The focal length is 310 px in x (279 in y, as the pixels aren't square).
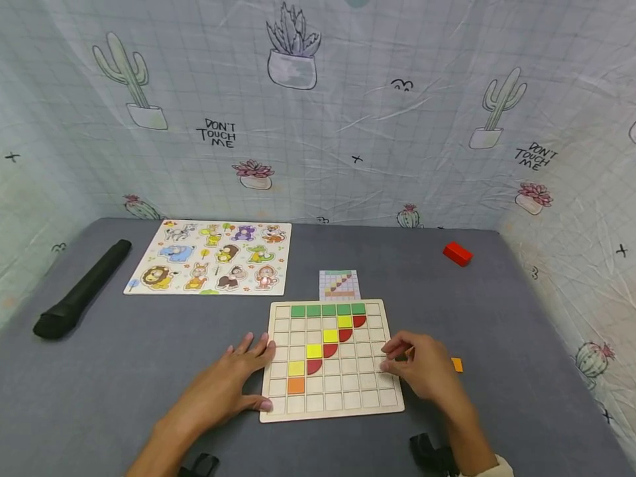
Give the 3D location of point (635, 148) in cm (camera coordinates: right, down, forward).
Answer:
(49.8, -15.7, 43.8)

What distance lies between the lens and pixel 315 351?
0.54 m

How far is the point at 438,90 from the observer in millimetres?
514

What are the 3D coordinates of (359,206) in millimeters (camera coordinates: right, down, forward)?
(101, -84, 745)

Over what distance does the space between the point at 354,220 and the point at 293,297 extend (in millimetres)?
276

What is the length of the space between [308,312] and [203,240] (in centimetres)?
31.7

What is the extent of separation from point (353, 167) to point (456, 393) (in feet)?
1.58

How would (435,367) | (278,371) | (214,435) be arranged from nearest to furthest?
(435,367) < (214,435) < (278,371)

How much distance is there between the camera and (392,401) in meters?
0.49

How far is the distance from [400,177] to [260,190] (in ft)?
1.04

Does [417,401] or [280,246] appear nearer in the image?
[417,401]

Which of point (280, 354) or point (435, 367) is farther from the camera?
point (280, 354)

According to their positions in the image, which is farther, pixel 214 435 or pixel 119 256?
pixel 119 256

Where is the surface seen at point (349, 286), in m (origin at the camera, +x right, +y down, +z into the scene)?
(0.067, 0.113, 0.655)

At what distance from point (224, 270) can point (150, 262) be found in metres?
0.15

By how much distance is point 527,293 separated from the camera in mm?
646

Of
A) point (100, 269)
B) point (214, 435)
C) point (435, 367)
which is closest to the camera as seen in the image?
point (435, 367)

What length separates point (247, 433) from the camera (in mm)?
458

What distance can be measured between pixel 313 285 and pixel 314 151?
11.85 inches

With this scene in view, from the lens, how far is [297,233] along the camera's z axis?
2.552 feet

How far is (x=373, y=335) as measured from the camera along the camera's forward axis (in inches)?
22.43

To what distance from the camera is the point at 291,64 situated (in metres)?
0.50

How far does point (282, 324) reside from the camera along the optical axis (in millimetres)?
588
